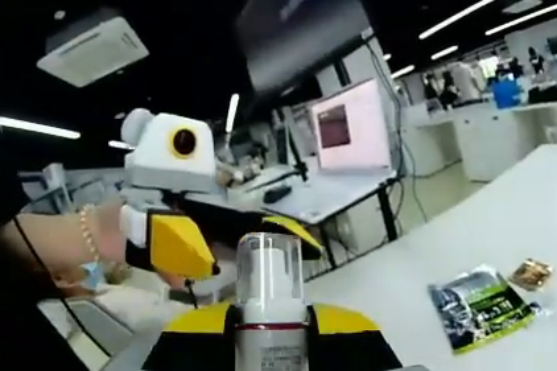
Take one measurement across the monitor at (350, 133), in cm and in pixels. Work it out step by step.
True span ≈ 22.7 cm
Endpoints: (343, 89), (357, 169)
Apparent span = sqrt((357 - 343)^2 + (169 - 89)^2) = 81 px
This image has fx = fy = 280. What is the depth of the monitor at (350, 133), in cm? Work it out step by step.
Distance from the camera = focal length * true span / apparent span = 280 * 22.7 / 81 = 78.5 cm
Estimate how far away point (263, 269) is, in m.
0.113
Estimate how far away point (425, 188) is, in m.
2.902
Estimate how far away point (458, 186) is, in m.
2.487
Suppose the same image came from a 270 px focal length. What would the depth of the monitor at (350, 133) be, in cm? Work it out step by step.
Distance from the camera = focal length * true span / apparent span = 270 * 22.7 / 81 = 75.7 cm
